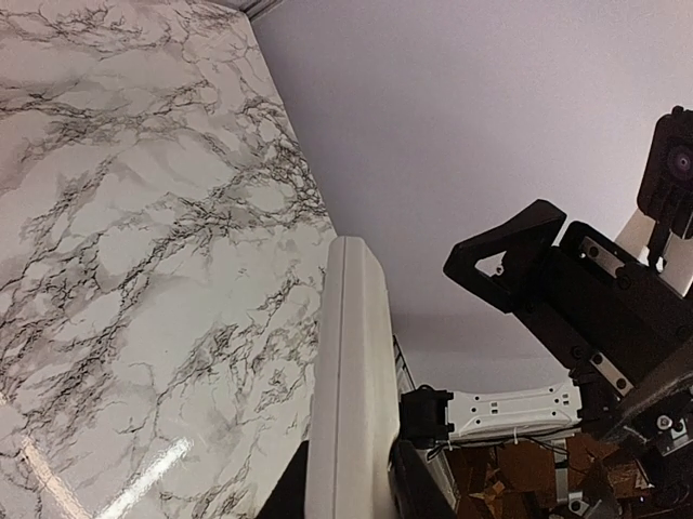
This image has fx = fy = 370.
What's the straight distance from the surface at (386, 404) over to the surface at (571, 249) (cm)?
Roughly 15.3 centimeters in a straight line.

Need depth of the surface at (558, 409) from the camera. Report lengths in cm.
Looks like 42.3 centimeters.

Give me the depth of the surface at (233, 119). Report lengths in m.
That's 0.474 meters.

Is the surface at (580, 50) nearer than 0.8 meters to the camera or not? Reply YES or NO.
YES.

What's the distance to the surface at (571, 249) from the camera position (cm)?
About 18.1 centimeters from the camera.

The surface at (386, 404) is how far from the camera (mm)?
Approximately 90 millimeters.

